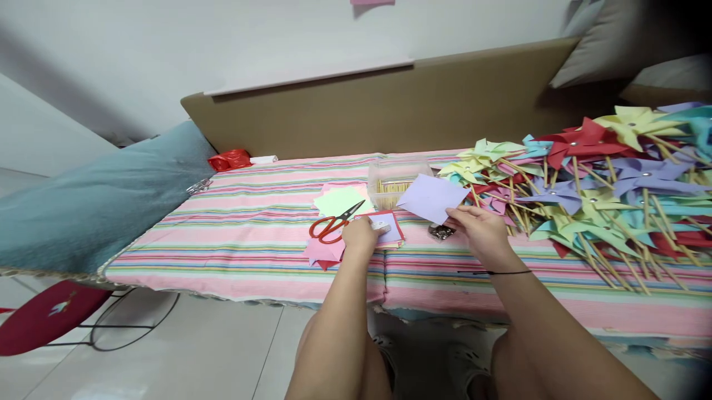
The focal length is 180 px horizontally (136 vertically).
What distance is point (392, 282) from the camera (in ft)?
1.20

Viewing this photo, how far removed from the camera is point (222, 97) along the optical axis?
697 millimetres

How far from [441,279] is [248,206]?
61.7cm

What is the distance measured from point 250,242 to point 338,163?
1.637 ft

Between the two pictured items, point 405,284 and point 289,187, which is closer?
point 405,284

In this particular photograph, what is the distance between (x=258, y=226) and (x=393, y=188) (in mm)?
442

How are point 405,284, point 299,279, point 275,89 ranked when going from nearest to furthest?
point 405,284 → point 299,279 → point 275,89

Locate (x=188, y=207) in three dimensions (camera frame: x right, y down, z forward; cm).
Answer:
(-61.0, 3.5, 67.5)

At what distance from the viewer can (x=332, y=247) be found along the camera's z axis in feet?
1.43

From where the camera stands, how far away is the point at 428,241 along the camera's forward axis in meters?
0.41

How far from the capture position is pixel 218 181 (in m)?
0.79

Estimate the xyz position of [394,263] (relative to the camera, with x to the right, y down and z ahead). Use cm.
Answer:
(10.2, 18.5, 39.7)

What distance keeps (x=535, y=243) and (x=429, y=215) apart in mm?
275

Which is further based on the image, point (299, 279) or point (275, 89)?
point (275, 89)

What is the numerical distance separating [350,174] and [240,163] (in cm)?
56.6

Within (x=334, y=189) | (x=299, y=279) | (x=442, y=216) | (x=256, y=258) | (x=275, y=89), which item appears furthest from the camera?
(x=275, y=89)

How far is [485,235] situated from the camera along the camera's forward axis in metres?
0.25

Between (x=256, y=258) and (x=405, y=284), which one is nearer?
(x=405, y=284)

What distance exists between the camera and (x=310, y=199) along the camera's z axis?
58.4cm

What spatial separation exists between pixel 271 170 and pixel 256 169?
83 millimetres

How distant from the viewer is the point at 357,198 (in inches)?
21.74

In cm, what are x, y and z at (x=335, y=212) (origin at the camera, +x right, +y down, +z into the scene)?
(-3.9, 4.3, 52.2)

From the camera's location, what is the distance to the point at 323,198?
1.886 ft
